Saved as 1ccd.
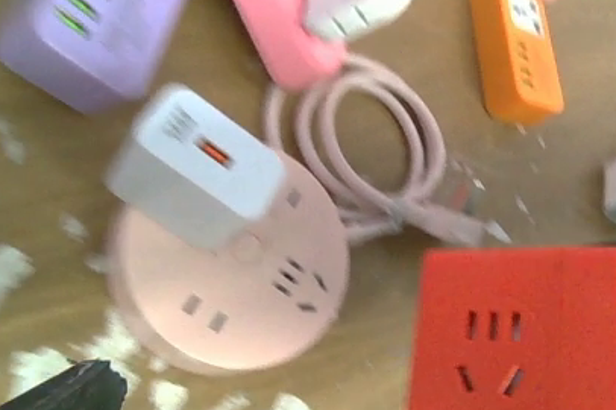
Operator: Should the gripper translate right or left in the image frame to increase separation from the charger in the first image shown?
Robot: right
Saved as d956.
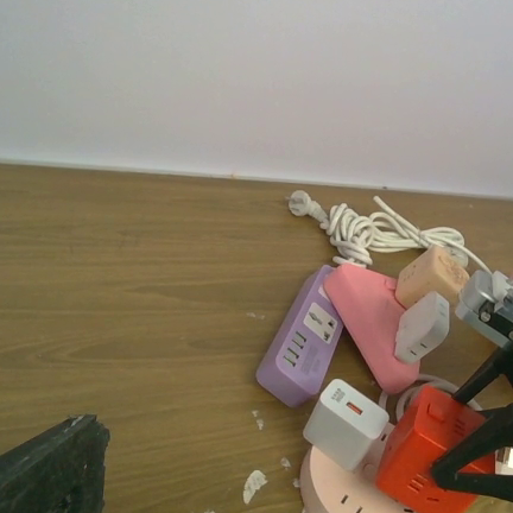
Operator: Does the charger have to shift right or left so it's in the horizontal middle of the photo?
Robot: left
